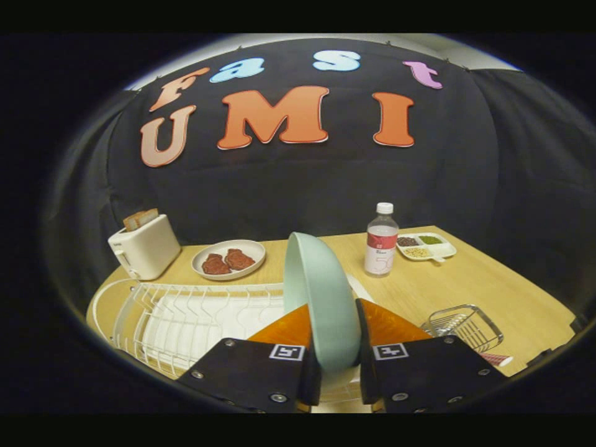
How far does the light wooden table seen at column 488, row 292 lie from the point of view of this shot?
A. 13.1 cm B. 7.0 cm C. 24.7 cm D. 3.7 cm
C. 24.7 cm
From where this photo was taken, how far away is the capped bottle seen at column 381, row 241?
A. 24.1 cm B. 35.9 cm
B. 35.9 cm
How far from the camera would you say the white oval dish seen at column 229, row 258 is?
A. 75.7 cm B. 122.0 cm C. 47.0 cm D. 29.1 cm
C. 47.0 cm
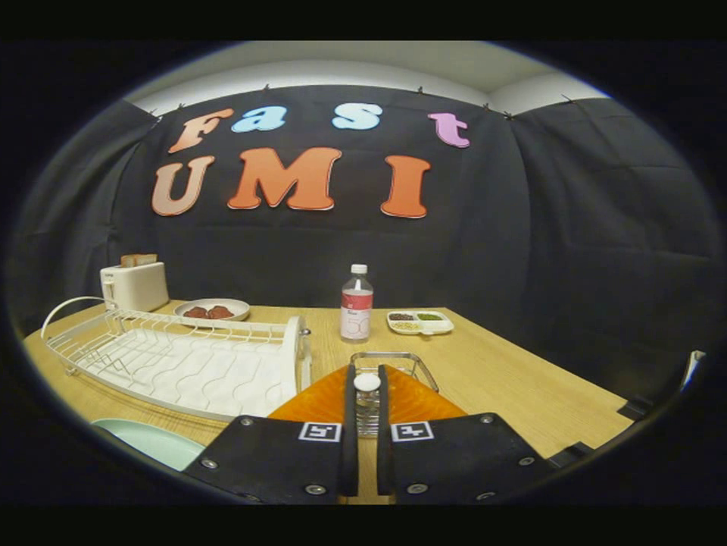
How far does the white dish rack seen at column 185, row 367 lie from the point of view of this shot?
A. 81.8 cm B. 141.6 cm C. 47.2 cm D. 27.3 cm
D. 27.3 cm
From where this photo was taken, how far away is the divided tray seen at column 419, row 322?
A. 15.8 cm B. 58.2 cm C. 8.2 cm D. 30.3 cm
B. 58.2 cm
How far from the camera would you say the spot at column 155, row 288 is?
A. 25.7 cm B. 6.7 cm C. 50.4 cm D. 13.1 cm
C. 50.4 cm
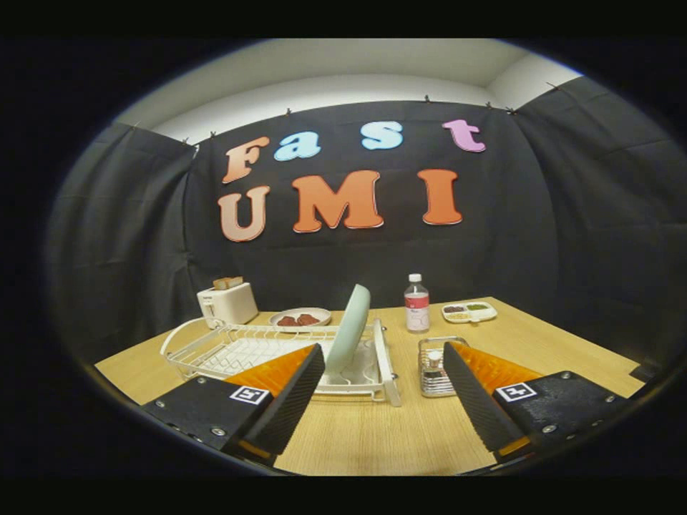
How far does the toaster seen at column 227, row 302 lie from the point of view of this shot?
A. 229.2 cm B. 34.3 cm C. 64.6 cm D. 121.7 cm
C. 64.6 cm
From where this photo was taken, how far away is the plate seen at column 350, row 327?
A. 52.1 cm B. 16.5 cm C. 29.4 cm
C. 29.4 cm
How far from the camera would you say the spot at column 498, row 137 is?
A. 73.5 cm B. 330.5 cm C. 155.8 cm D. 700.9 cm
A. 73.5 cm
